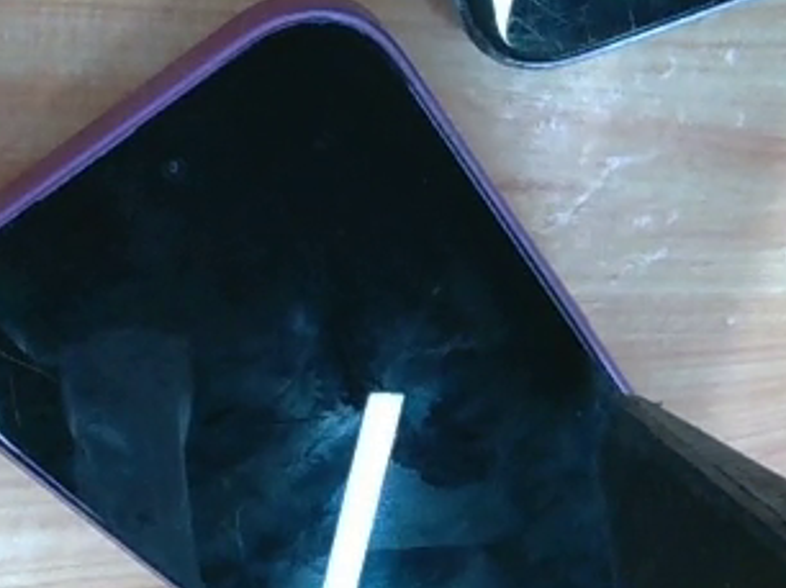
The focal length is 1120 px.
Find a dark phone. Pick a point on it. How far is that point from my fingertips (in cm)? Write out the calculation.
Where the fingertips would meet: pixel (276, 416), depth ≈ 14.9 cm
Dark phone: pixel (247, 324), depth ≈ 14.3 cm
Forward = object depth - fingertip depth = 14.3 - 14.9 = -0.6 cm
Right of the fingertips ≈ -0.4 cm
Down from the fingertips ≈ -1.2 cm
Total distance = sqrt(forward^2 + right^2 + down^2) = sqrt((-0.6)^2 + (-0.4)^2 + (-1.2)^2) = 1.4 cm
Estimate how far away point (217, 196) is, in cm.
13.3
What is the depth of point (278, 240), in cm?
13.7
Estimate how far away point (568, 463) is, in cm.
16.6
